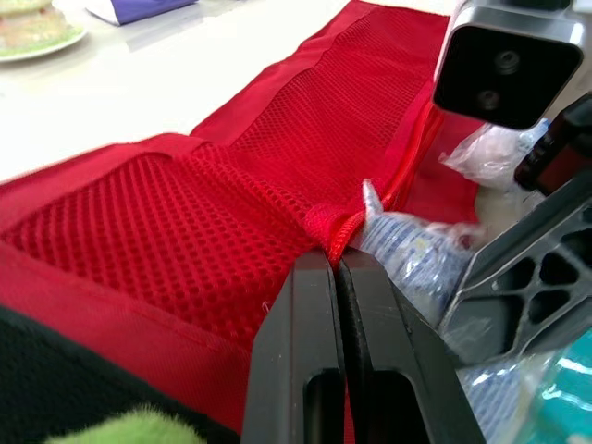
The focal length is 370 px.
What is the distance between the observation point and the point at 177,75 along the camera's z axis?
0.310m

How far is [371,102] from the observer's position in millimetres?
220

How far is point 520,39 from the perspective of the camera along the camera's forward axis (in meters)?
0.109

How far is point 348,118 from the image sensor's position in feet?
0.670

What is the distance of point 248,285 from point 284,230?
0.070 feet

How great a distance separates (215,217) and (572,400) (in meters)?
0.121

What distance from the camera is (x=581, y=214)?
0.299 ft

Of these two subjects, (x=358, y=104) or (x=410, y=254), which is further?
(x=358, y=104)

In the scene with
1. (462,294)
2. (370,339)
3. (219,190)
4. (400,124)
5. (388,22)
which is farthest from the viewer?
(388,22)

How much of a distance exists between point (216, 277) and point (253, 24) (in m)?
0.382

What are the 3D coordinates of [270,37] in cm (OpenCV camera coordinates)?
(-2.6, -18.6, 36.2)

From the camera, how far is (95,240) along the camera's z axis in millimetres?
111

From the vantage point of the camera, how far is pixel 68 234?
11.1cm

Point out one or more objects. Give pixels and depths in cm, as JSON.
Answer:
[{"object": "red hem", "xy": [336, 237], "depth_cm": 9.0}]

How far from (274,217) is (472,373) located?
2.78 inches

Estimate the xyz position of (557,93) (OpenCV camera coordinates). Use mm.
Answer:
(85, -42, 117)

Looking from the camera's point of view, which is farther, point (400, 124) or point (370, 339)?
point (400, 124)

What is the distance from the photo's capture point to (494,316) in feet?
0.299
